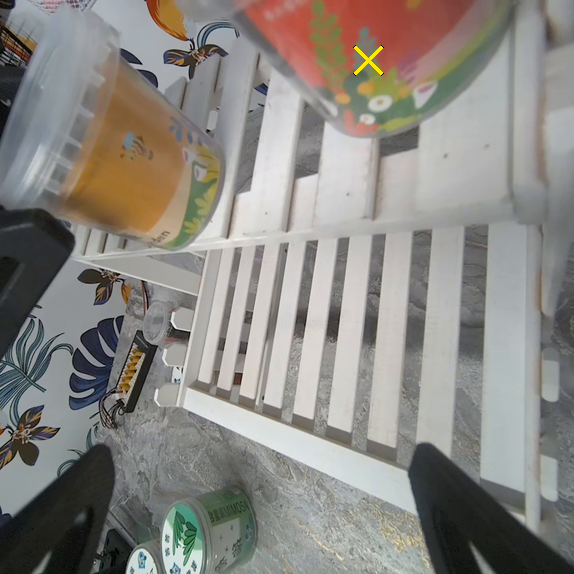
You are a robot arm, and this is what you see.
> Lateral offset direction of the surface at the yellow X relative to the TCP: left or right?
right
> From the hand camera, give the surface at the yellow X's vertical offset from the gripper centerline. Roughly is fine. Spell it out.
up by four inches
